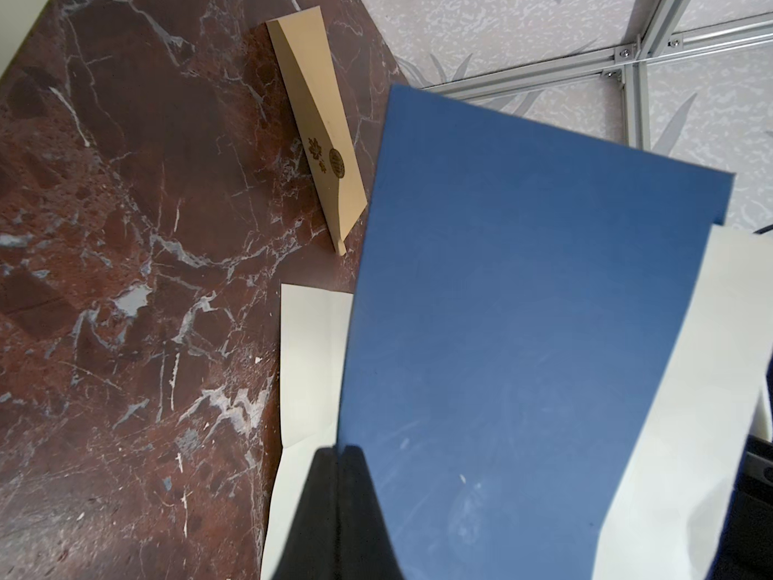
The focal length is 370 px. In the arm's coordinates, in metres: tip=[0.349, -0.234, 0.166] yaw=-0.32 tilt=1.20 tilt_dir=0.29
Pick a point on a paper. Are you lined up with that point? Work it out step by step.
Paper: pixel (660, 532)
Going straight down, the gripper lands at: (23, 398)
Error right in the image ≈ 0.062 m
Error up in the image ≈ -0.028 m
Image right, in the arm's axes = (cos(yaw), sin(yaw)) = (cos(-0.32), sin(-0.32)) = (0.949, -0.315)
Image up, in the arm's axes = (-sin(yaw), cos(yaw)) = (0.315, 0.949)
Move = error right × image right + error up × image up = 0.062 × (0.949, -0.315) + (-0.028) × (0.315, 0.949) = (0.050, -0.046) m
Target = tip + move = (0.349, -0.234) + (0.050, -0.046) = (0.399, -0.280) m
Distance to move = √(0.050² + (-0.046)²) = 0.068 m
Lined up (within 0.02 m)? 0.068 ≥ 0.02, so no
